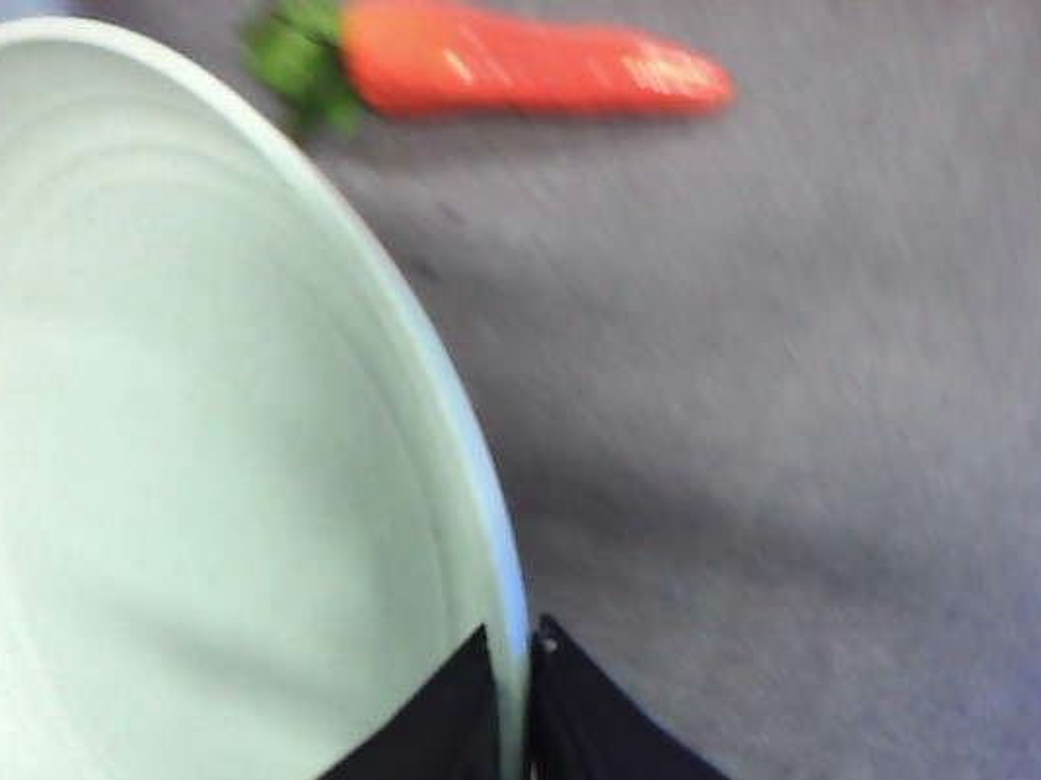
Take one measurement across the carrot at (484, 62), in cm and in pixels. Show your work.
Actual size ~ 17.6 cm
Endpoints: (250, 62), (715, 62)
Size in the image = 715 - 250 = 465 px
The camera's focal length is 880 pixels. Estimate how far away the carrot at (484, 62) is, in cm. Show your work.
Distance = focal length * actual size / size in the image = 880 * 17.6 / 465 = 33.3 cm
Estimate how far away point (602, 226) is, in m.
0.314
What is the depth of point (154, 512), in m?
0.175
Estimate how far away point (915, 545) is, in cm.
25.9
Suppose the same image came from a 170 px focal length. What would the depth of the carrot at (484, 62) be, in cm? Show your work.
Distance = focal length * actual size / size in the image = 170 * 17.6 / 465 = 6.4 cm
